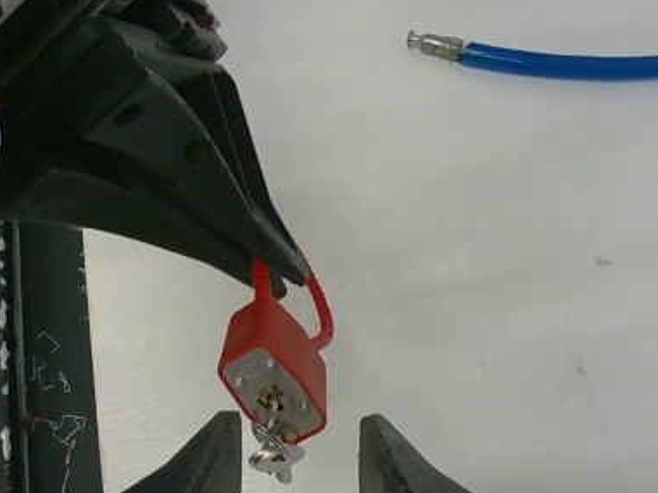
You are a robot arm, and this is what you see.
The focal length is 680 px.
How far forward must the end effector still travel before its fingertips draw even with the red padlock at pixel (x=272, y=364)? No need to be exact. Roughly 0.03 metres ahead of the tips.
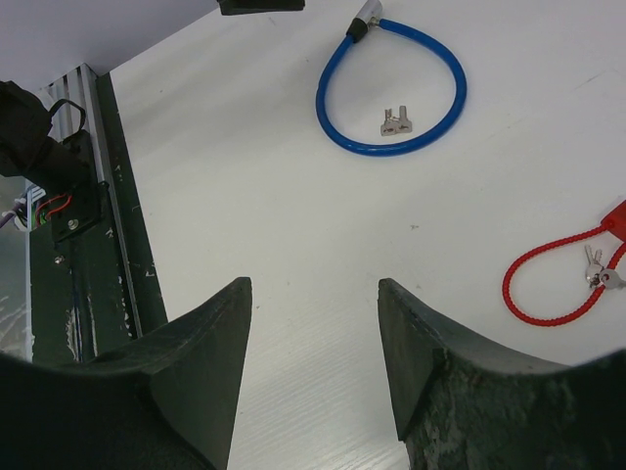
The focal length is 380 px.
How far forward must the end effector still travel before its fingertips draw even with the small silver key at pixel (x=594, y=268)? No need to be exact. Roughly 0.10 metres ahead of the tips.
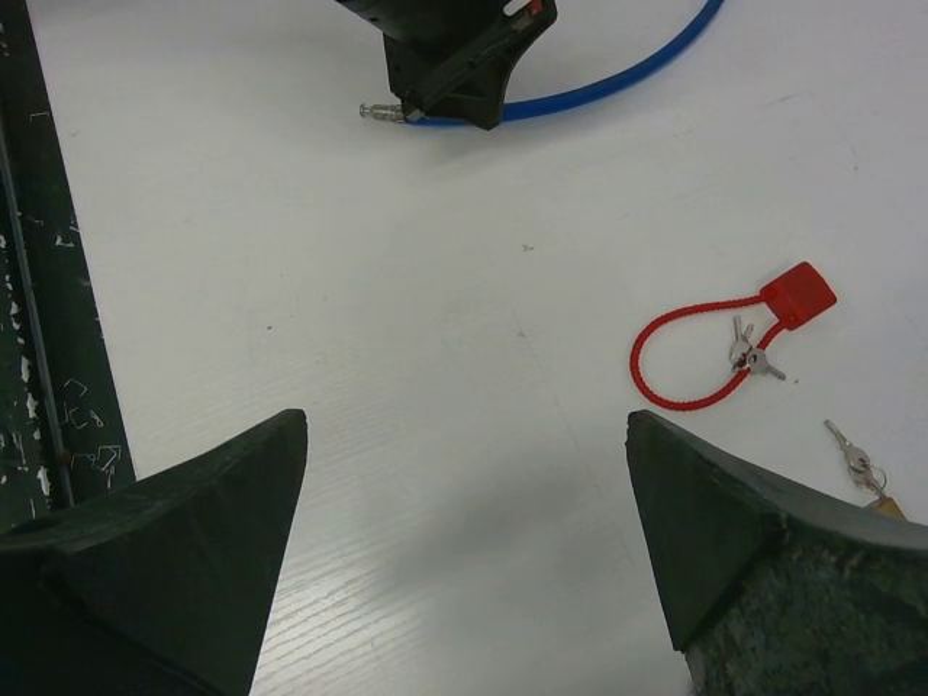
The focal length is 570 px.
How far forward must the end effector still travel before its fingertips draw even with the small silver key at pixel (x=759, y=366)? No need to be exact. Roughly 0.14 metres ahead of the tips.
